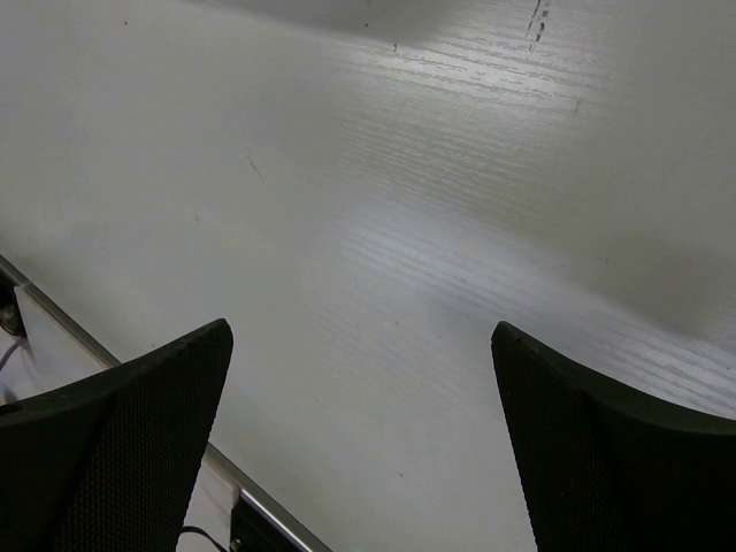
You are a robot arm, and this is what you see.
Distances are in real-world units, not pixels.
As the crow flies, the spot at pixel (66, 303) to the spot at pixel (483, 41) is 20 in.
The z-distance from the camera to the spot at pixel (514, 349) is 5 in.
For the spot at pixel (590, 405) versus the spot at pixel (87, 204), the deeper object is the spot at pixel (87, 204).
